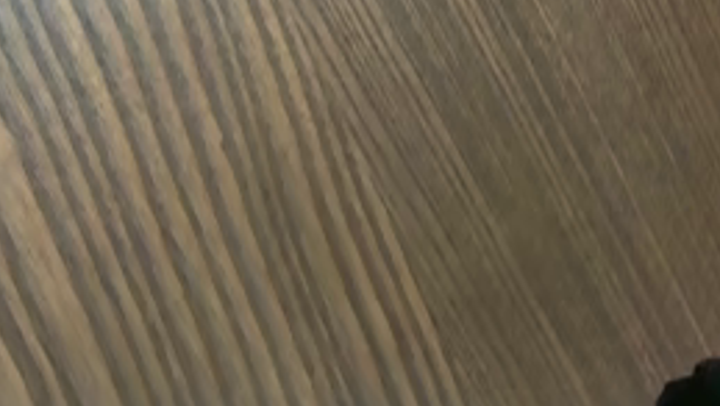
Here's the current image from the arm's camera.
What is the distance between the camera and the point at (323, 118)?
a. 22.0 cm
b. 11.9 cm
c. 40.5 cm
a
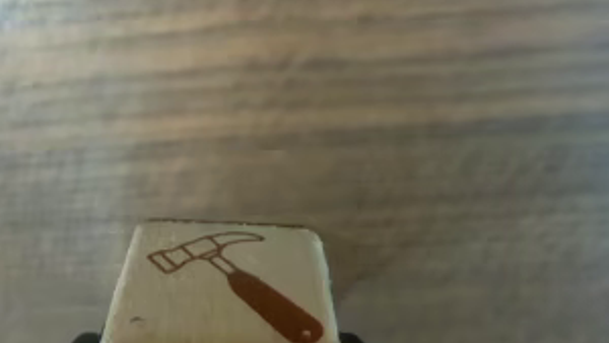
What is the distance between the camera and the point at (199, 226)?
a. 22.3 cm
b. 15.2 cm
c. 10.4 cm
c
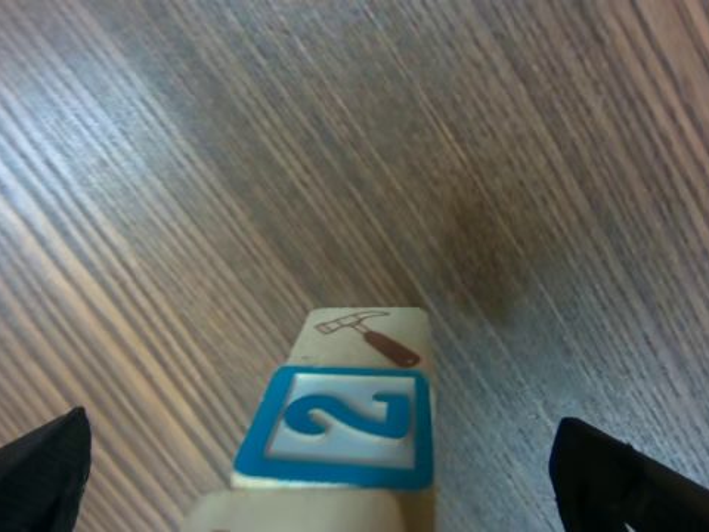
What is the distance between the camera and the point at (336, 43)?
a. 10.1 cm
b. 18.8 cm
a
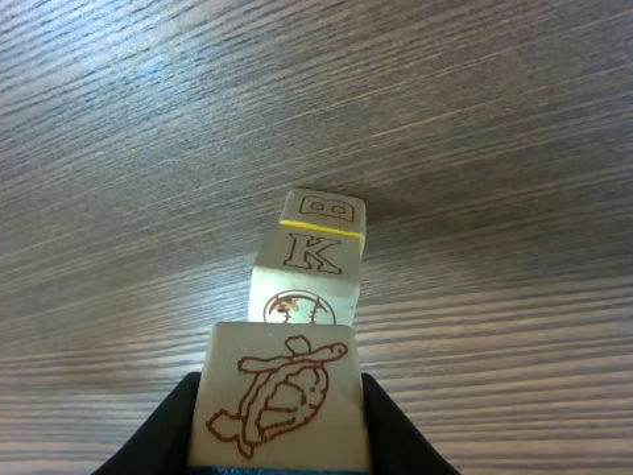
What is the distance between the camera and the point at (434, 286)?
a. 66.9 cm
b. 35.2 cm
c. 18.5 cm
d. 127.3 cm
c
